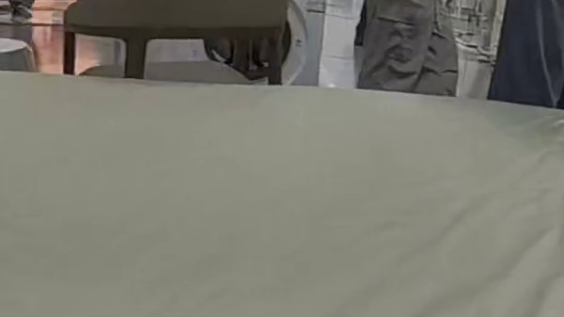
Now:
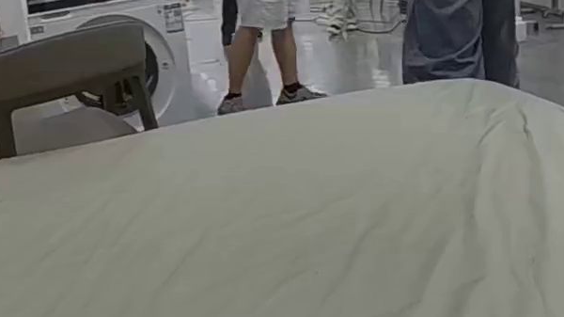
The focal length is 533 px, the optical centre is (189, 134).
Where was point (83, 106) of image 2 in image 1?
[213, 61]
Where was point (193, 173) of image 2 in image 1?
[313, 126]
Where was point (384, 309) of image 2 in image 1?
[472, 274]
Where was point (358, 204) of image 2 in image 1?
[465, 187]
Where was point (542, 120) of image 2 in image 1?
out of view
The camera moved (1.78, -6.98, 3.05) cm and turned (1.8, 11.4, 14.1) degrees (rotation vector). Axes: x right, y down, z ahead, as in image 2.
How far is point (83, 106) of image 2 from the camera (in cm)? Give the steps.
Match in image 1: (213, 61)
Lens distortion: small
Without the rotation = (213, 61) rotated by (-1.8, -11.4, -14.1) degrees = (91, 86)
Disparity in y = 86 - 106 = -20 px
Pixels from centre = 86 - 134 = -48 px
Depth = (focal length × move down - pixels from centre × move ahead) / disparity = (533 × (-6.98) - (-48) × 3.05) / (-20) = (-3720.34 - (-146.4)) / (-20) = -3573.94 / (-20) = 178.7 cm
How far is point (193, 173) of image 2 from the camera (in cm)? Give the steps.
Match in image 1: (313, 126)
Lens distortion: small
Without the rotation = (313, 126) rotated by (-1.8, -11.4, -14.1) degrees = (202, 126)
Disparity in y = 126 - 173 = -47 px
Pixels from centre = 126 - 134 = -8 px
Depth = (focal length × move down - pixels from centre × move ahead) / disparity = (533 × (-6.98) - (-8) × 3.05) / (-47) = (-3720.34 - (-24.4)) / (-47) = -3695.94 / (-47) = 78.6 cm
